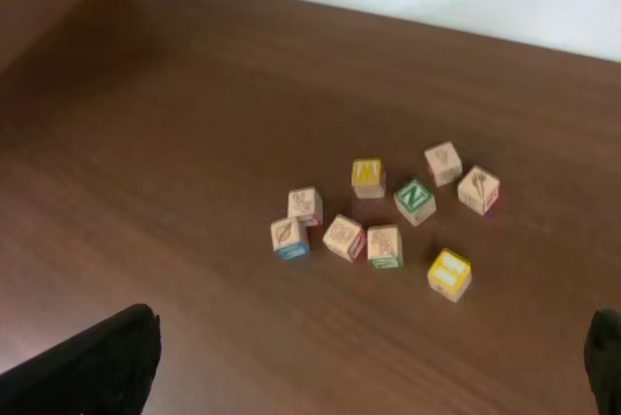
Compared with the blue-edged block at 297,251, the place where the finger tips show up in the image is lower.
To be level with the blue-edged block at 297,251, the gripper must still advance 31.4 centimetres.
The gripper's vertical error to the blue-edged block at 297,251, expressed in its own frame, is 20.2 centimetres down.
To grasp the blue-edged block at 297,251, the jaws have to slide left.
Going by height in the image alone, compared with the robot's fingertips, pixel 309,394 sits lower.
